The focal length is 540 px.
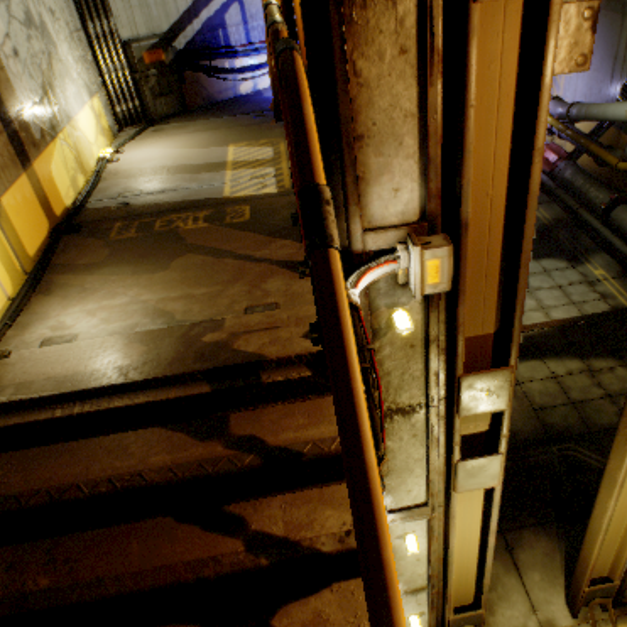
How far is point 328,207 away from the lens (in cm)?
157

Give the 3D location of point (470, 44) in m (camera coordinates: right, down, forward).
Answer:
(0.82, -1.38, 2.76)

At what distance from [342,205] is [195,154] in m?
2.55

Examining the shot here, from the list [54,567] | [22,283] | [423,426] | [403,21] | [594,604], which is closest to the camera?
[54,567]

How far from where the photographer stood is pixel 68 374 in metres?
2.82

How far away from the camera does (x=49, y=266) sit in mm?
3809

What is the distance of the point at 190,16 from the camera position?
6319 mm

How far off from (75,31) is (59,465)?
4.55m

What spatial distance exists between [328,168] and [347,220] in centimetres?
33

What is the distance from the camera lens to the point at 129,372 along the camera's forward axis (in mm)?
2764

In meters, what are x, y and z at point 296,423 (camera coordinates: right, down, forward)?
(-0.07, 0.54, 2.65)

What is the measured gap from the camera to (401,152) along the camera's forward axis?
3.14 m

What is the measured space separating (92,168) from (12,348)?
273 centimetres

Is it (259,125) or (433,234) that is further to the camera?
(259,125)

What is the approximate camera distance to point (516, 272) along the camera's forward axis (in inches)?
144

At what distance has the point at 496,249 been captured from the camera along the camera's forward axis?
3.67 metres

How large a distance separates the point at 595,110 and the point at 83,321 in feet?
51.3

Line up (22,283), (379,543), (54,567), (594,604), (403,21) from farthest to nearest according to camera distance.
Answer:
(594,604) > (22,283) > (403,21) > (54,567) > (379,543)

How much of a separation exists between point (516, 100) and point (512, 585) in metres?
6.83

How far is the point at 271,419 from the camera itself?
2691 millimetres

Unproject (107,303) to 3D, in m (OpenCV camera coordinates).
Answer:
(-1.20, -0.05, 3.33)

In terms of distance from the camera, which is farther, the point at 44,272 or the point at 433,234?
the point at 44,272

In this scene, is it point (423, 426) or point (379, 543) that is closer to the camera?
point (379, 543)
